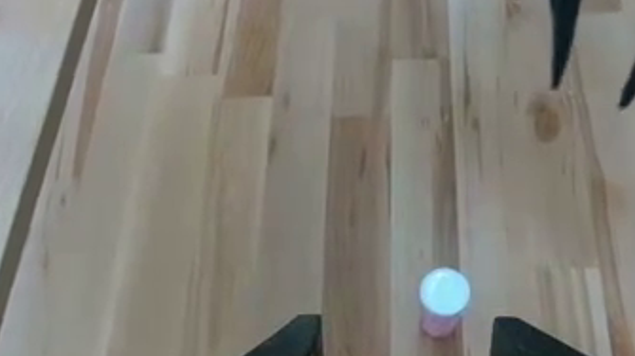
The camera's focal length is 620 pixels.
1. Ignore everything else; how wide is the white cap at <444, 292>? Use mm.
about 26 mm
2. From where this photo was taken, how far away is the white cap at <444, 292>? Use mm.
about 327 mm
